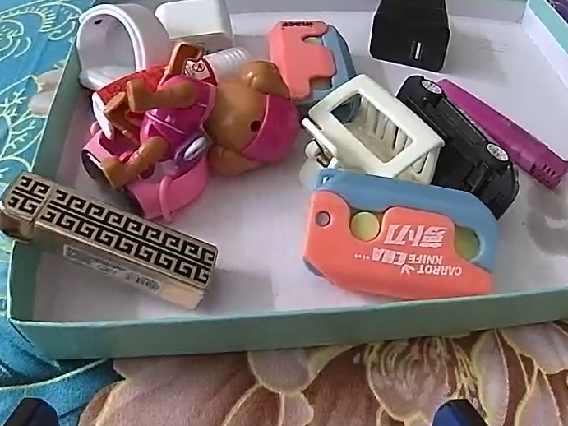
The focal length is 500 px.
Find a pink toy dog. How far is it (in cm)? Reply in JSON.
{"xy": [195, 121], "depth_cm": 19.0}
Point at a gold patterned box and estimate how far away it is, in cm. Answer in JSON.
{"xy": [103, 237], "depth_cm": 16.7}
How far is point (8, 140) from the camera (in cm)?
24.2
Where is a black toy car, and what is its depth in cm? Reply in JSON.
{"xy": [466, 145], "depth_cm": 18.7}
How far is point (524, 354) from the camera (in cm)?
16.8
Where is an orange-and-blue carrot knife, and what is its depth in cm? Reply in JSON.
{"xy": [399, 237], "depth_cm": 16.7}
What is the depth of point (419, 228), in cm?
16.6
